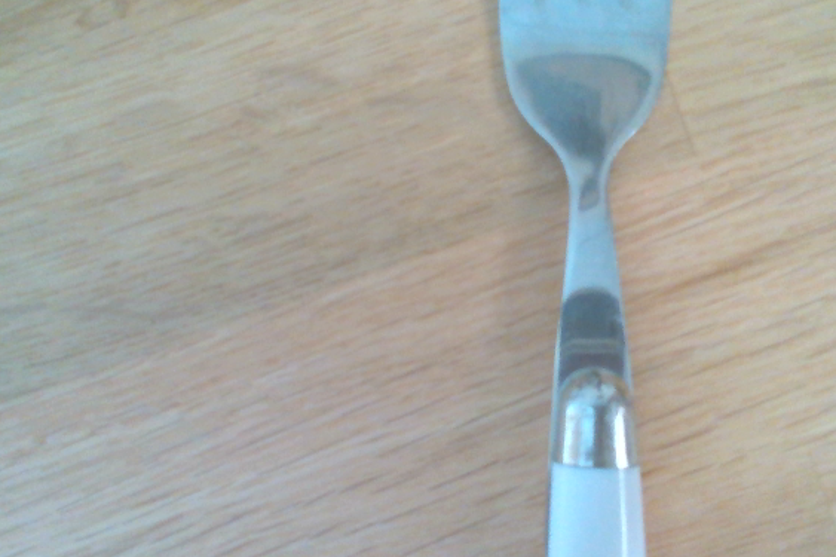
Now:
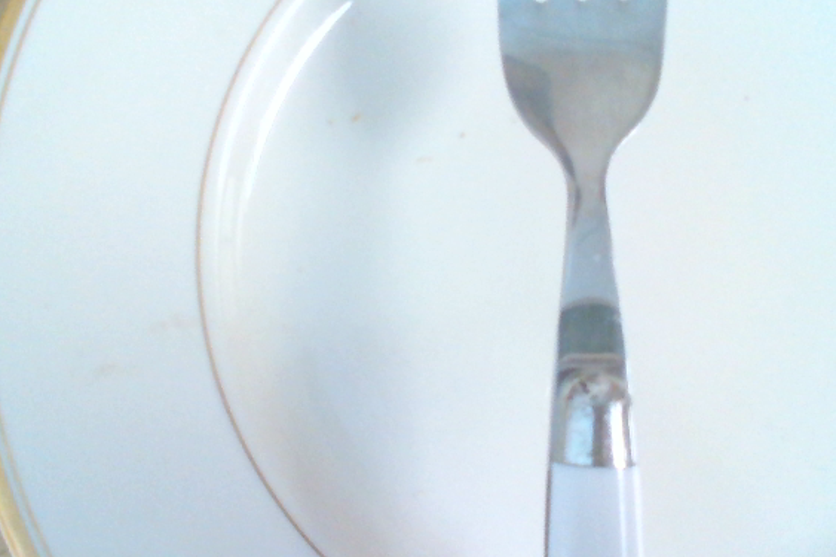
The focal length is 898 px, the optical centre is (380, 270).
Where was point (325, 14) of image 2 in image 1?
out of view
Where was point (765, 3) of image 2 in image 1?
out of view
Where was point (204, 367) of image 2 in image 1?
out of view
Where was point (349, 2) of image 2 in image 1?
out of view
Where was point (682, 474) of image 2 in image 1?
out of view
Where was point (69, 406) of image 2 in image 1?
out of view
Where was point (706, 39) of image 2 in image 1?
out of view
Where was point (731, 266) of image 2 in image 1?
out of view
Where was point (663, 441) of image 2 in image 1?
out of view
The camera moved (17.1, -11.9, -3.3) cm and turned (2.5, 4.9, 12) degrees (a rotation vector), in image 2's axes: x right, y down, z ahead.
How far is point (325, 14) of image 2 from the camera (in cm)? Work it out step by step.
Match in image 1: out of view, so can't triangulate
Depth ~ 18.2 cm
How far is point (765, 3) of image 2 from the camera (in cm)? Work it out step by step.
Match in image 1: out of view, so can't triangulate
Depth ~ 19.3 cm
